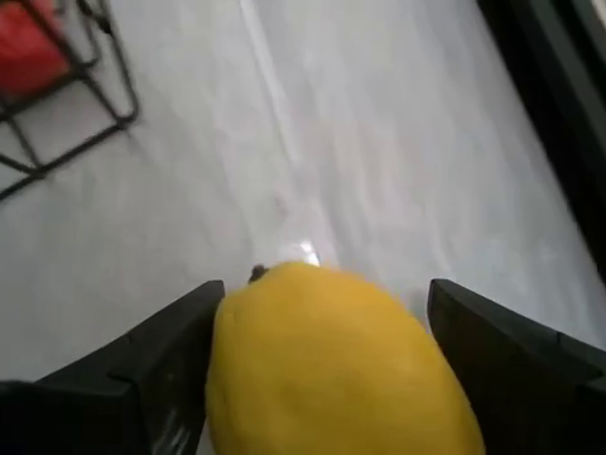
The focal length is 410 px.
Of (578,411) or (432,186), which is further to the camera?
(432,186)

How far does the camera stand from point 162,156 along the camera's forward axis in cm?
13.9

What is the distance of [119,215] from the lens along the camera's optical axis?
0.132 meters

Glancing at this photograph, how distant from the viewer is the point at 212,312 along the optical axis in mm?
90

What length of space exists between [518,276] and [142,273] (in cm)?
11.8

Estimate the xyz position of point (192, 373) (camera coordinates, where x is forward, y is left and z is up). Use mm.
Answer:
(80, 22, -29)

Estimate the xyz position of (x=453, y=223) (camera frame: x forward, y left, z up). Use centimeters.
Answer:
(13.6, -4.9, 0.1)

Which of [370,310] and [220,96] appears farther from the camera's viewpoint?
[220,96]

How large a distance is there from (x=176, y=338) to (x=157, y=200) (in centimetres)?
7.3

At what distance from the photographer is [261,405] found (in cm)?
7.8

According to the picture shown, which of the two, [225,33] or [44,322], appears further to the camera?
[225,33]

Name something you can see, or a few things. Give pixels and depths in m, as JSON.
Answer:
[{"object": "yellow fruit", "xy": [336, 367], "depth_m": 0.079}]

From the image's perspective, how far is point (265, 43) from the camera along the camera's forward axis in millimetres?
155

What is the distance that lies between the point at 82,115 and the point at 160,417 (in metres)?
0.117

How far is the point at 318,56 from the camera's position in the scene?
0.155m

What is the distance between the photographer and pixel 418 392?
0.078m

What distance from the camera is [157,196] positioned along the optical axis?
135mm

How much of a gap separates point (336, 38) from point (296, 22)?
17 millimetres
